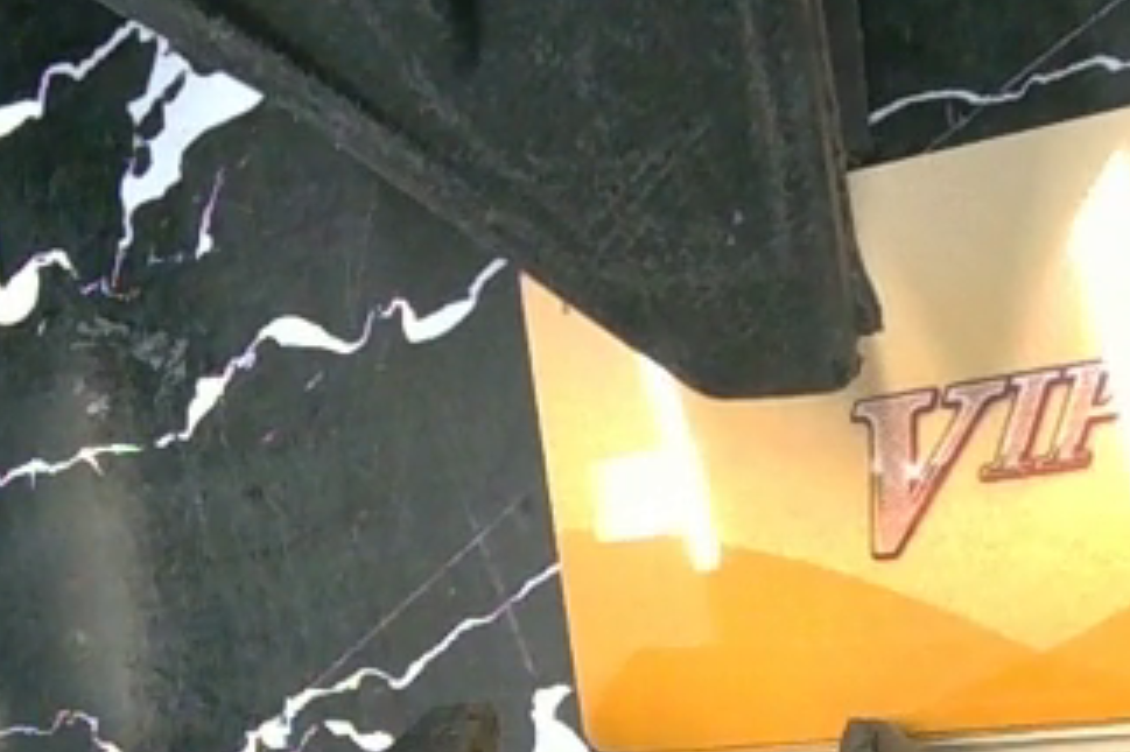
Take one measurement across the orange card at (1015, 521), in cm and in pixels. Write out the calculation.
Physical size ≈ 5.4 cm
Opposite edges: (965, 153), (1044, 725)
Size in the image = √((1044 - 965)² + (725 - 153)²) = 577 px
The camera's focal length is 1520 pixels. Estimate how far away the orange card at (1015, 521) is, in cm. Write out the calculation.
Distance from the camera = focal length · physical size / size in the image = 1520 · 5.4 / 577 = 14.2 cm
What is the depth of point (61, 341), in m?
0.20
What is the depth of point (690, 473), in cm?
15.5
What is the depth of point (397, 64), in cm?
10.1
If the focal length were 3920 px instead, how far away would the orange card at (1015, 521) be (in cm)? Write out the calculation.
Distance from the camera = focal length · physical size / size in the image = 3920 · 5.4 / 577 = 36.7 cm
